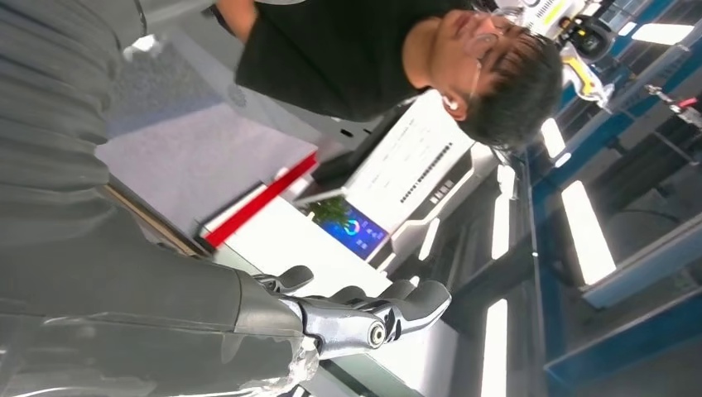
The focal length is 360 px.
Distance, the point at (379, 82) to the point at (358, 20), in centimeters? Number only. 11.8
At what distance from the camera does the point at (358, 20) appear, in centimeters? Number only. 65.8
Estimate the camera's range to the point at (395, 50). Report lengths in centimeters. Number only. 66.5
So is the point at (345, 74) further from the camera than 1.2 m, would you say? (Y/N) N
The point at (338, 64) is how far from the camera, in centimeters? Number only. 67.8
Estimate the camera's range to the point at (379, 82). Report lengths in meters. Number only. 0.687
